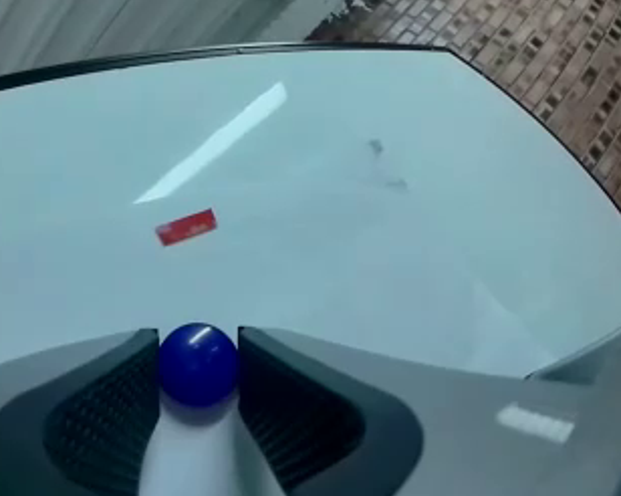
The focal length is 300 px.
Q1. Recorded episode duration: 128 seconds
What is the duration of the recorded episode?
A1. The recorded episode lasts 128 seconds.

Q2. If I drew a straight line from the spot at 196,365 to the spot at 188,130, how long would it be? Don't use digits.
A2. Thirteen centimetres

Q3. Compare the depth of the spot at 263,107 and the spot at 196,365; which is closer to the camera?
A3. The spot at 196,365

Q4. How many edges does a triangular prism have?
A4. Nine edges

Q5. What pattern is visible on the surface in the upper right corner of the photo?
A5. It has a brown, brick-like pattern of small rectangles.

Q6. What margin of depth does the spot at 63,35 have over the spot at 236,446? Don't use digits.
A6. Sixty-nine centimetres

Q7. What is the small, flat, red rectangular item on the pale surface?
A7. It appears to be a red label or sticker with some faint light markings.

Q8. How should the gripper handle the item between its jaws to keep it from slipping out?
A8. It should maintain a gentle, steady grip and avoid sudden movements.

